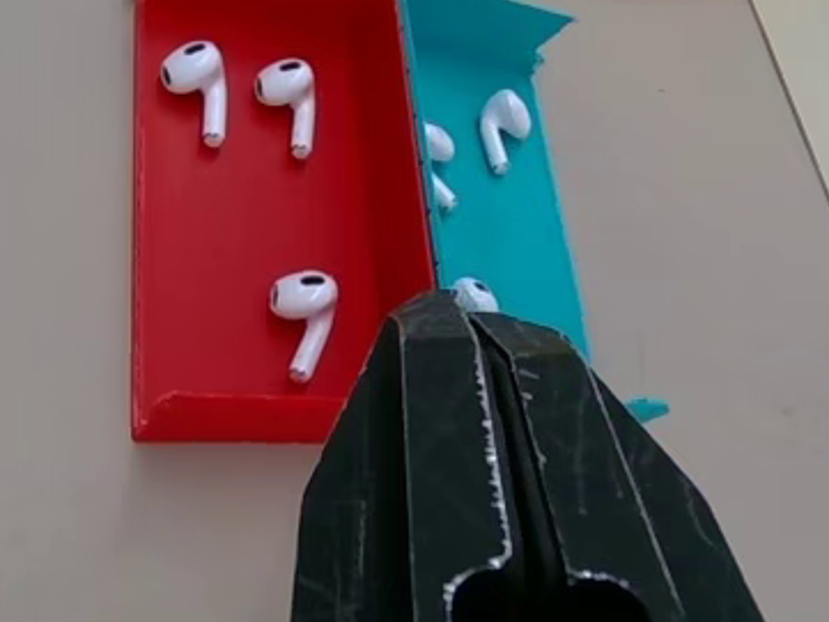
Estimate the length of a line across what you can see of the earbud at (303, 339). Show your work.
Physical size: about 3.1 cm
Edge pixels: (303, 271), (303, 382)
Size in pixels = 382 - 271 = 111 px
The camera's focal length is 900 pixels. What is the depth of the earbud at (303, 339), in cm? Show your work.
Depth = focal length * physical size / size in pixels = 900 * 3.1 / 111 = 25.1 cm
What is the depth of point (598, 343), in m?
0.306
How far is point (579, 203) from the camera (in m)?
0.332
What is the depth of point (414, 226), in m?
0.261
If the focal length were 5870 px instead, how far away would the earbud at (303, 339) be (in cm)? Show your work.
Depth = focal length * physical size / size in pixels = 5870 * 3.1 / 111 = 163.9 cm
